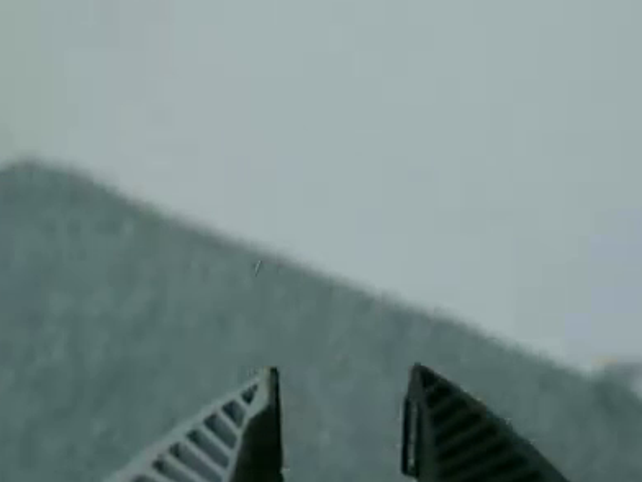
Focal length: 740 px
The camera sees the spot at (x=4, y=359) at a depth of 0.394 m.
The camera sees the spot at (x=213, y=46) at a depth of 0.560 m.
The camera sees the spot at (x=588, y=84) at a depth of 0.463 m.
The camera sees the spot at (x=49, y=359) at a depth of 0.401 m.
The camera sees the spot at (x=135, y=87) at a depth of 0.603 m.
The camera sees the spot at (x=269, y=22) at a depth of 0.534 m.
